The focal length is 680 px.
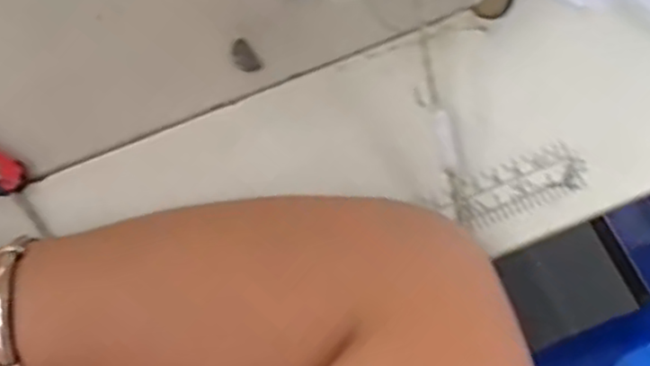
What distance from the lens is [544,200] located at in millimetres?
310

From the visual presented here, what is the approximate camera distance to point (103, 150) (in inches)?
12.00

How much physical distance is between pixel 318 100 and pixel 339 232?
3.77 inches

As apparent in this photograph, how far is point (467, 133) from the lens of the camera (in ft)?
1.035

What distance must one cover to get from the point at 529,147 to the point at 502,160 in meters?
0.014

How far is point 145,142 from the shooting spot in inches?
12.11

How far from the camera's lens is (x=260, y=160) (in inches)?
12.39

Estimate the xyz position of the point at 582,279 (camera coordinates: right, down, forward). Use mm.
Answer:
(278, 104, 762)

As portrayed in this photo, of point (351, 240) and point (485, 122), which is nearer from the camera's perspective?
point (351, 240)

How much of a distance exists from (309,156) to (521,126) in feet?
0.322

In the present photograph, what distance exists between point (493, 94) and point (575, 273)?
1.646 ft

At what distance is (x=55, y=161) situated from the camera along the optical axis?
30.2 cm

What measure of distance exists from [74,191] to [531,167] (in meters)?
0.207

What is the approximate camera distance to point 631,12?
1.054 ft

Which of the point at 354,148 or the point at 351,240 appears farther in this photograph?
the point at 354,148

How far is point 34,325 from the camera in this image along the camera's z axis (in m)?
0.228

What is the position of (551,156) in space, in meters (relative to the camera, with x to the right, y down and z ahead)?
(0.102, -0.012, 0.315)

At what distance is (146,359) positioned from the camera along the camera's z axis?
233 millimetres

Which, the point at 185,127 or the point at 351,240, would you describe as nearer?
the point at 351,240

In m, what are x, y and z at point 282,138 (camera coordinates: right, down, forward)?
(-0.020, -0.021, 0.317)

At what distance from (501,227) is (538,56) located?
0.274ft
